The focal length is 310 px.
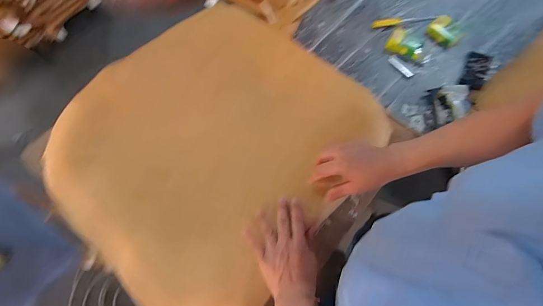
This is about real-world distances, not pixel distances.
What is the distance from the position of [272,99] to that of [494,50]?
1.012 m

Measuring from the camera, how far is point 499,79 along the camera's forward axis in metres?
1.095

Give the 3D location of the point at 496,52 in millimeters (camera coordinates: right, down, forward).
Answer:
(838, -374, 1162)

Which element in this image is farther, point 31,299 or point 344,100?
point 31,299

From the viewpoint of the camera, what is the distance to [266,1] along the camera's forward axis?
1141 mm

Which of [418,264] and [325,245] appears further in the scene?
[325,245]

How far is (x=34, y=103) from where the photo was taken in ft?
6.641

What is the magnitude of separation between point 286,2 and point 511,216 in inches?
44.53

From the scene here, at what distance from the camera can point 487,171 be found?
32.4 cm

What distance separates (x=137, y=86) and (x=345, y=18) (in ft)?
3.081

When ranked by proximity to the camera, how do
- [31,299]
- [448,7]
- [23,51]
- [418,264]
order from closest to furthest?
[418,264]
[31,299]
[448,7]
[23,51]

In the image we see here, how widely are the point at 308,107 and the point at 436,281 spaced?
0.442 metres

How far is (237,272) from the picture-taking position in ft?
1.856

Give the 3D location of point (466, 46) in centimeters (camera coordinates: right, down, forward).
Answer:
(74.1, -40.6, 119.0)

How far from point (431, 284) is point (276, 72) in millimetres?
488

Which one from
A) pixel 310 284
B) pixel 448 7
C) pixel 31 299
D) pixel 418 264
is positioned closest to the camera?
pixel 418 264

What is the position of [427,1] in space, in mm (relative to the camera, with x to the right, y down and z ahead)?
(636, -616, 1271)

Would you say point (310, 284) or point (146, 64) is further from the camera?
point (146, 64)

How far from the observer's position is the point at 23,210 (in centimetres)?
112.2

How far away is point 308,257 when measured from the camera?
538mm

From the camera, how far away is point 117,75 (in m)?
0.613

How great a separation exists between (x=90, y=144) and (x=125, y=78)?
0.477ft

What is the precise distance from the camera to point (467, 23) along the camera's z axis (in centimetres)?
122.1
